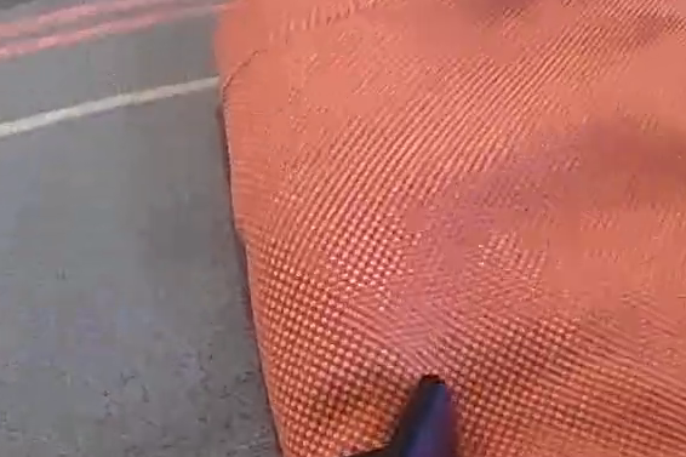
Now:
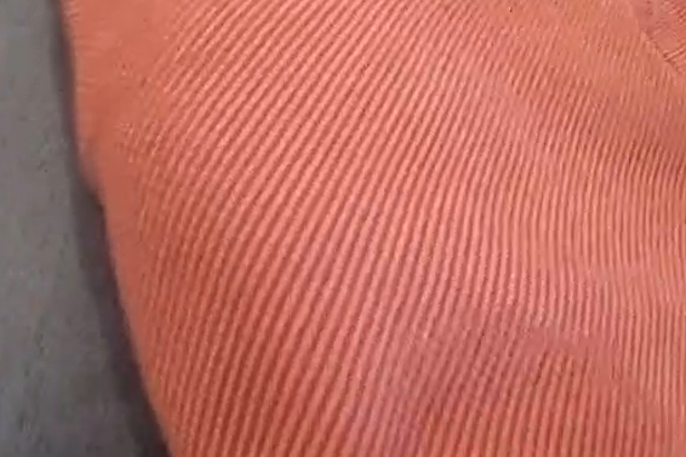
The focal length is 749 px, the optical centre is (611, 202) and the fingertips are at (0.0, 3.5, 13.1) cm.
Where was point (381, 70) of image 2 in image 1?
[471, 141]
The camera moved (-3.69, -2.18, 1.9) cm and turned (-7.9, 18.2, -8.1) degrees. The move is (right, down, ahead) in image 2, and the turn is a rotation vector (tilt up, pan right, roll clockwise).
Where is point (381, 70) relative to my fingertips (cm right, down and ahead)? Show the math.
In image 1: (471, 141)
Lens distortion: small
Without the rotation = (471, 141) rotated by (7.9, -18.2, 8.1) degrees = (213, -20)
Disparity in x = 213 − 381 = -168 px
Pixels from centre = 213 − 611 = -398 px
Depth = (focal length × move right − pixels from centre × move ahead) / disparity = (749 × (-3.69) − (-398) × 1.9) / (-168) = (-2763.81 − (-756.2)) / (-168) = -2007.61 / (-168) = 12.0 cm
Right of the camera ≈ -3.8 cm
Down from the camera ≈ -2.2 cm
Offset = (right, down, depth) − fingertips = (-3.8, -2.2, 12.0) − (0.0, 3.5, 13.1) = (-3.8, -5.7, -1.1) cm
Between the fingers? no
